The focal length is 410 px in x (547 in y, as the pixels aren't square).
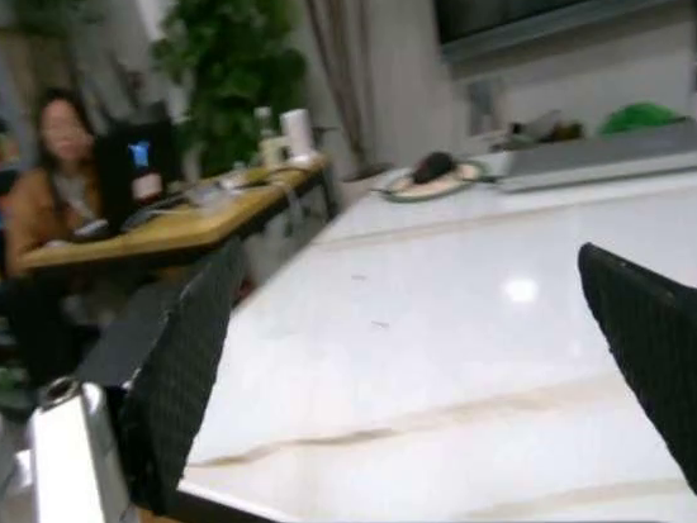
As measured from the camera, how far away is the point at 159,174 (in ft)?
5.130

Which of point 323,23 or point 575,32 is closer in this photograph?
point 575,32

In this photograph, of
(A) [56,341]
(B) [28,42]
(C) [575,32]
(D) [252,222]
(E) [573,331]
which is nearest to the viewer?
(E) [573,331]

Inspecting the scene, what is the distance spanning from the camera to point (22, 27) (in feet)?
9.882

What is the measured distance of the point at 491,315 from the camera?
0.398 metres

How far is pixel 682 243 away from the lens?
40.3 cm

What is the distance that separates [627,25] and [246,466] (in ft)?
8.024

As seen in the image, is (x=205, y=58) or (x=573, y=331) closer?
(x=573, y=331)

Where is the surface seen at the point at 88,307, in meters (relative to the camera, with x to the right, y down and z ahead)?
(-1.092, 0.143, 1.770)

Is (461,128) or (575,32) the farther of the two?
(461,128)

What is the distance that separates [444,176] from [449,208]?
16.4 centimetres

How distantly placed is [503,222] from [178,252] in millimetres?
950

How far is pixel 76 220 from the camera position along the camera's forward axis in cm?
184.4

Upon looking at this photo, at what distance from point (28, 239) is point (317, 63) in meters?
1.792

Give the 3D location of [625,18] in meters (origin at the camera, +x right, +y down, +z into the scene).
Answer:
(1.401, -0.922, 1.970)

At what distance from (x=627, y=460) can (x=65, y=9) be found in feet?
13.323

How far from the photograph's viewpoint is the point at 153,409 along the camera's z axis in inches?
3.10

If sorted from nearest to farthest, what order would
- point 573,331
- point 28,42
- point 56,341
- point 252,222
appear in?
1. point 573,331
2. point 252,222
3. point 56,341
4. point 28,42

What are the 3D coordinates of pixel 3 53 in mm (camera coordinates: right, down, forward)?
(-2427, -1100, 2959)

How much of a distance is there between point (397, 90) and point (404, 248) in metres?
2.190

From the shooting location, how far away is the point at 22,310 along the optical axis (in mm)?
1902

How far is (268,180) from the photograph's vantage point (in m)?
1.532

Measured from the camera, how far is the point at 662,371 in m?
0.089
